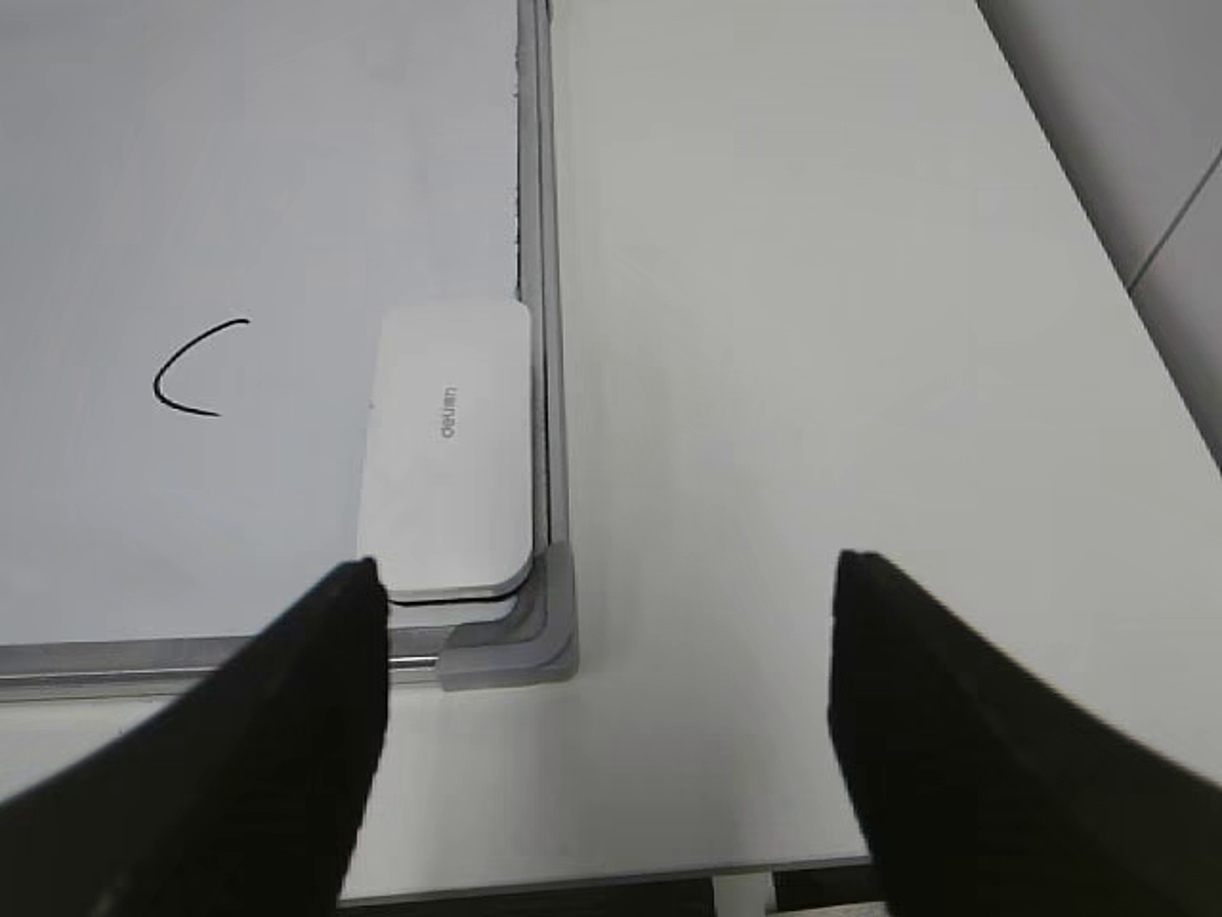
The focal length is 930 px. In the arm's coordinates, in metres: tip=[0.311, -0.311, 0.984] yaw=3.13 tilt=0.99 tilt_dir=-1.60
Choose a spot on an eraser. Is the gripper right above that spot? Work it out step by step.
Eraser: at (449, 449)
Spot straight below the gripper: (572, 861)
Error right in the picture ≈ -0.047 m
Error up in the picture ≈ 0.131 m
Picture right, in the arm's axes = (cos(yaw), sin(yaw)) = (cos(3.13), sin(3.13)) = (-1.000, 0.012)
Picture up, in the arm's axes = (-sin(yaw), cos(yaw)) = (-0.012, -1.000)
Move = error right × picture right + error up × picture up = -0.047 × (-1.000, 0.012) + 0.131 × (-0.012, -1.000) = (0.045, -0.132) m
Goal = tip + move = (0.311, -0.311) + (0.045, -0.132) = (0.356, -0.443) m
Distance to move = √(0.045² + (-0.132)²) = 0.139 m
Lined up (within 0.02 m)? 0.139 ≥ 0.02, so no
